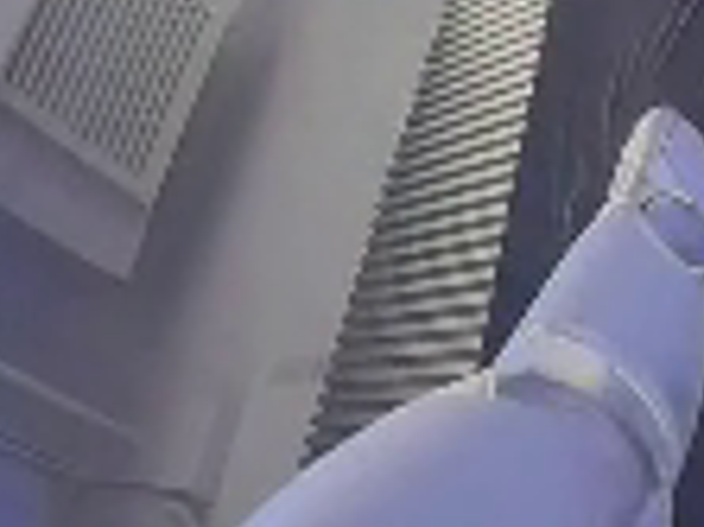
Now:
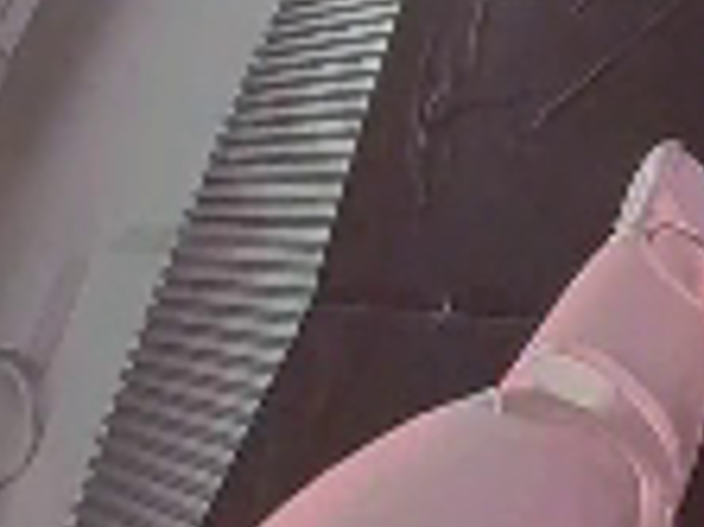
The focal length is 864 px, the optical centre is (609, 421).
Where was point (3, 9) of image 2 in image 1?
[139, 165]
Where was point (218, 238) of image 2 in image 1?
[371, 358]
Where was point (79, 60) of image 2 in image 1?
[217, 203]
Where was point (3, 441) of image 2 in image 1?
out of view
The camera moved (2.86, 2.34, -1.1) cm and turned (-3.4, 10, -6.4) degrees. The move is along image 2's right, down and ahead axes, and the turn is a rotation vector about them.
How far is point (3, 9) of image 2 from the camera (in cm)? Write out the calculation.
Match in image 1: (139, 165)
Lens distortion: too large to triangulate
Depth by eye ≈ 160.4 cm
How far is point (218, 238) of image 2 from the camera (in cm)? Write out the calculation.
Match in image 1: (371, 358)
Lens distortion: too large to triangulate
Depth by eye ≈ 149.0 cm
